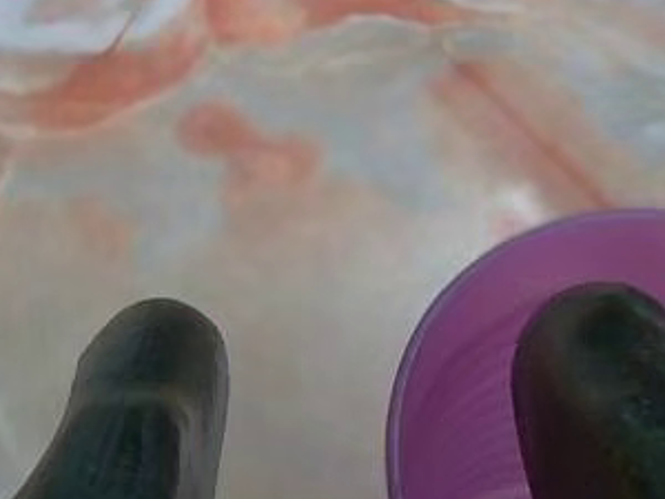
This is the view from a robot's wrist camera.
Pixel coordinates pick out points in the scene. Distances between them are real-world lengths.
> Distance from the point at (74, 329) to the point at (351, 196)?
8 centimeters
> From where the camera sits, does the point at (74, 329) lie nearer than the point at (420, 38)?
yes
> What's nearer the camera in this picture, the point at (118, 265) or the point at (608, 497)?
the point at (608, 497)
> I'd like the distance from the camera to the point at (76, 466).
7 centimeters
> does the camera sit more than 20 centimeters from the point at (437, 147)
yes
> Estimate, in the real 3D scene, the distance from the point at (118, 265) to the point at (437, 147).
9 centimeters
